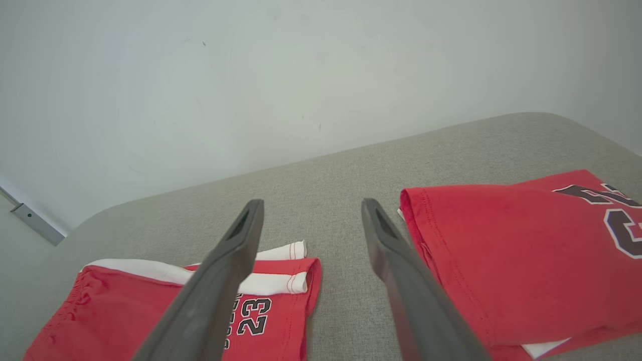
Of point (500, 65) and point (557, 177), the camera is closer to point (557, 177).
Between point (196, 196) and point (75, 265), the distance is 9 inches.
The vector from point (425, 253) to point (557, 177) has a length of 7 inches.
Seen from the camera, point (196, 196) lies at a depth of 18 inches.
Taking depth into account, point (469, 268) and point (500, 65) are 19 inches apart.
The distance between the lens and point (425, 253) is 8 inches.
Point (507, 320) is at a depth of 6 inches.
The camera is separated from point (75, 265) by 16 inches.
